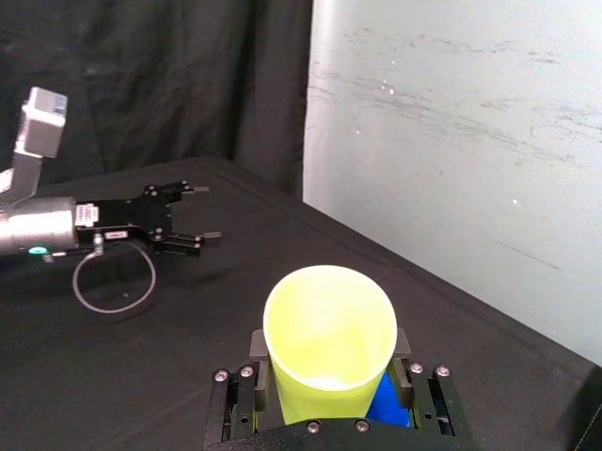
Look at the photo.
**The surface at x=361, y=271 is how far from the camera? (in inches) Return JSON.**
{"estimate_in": 20.9}

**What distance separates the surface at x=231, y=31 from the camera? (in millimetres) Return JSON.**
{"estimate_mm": 785}

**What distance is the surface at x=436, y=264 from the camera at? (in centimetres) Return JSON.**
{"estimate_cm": 84.0}

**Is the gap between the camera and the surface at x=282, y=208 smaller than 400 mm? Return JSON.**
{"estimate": false}

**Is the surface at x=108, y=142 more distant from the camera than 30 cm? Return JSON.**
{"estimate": true}

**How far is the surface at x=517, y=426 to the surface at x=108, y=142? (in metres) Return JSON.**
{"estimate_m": 0.813}

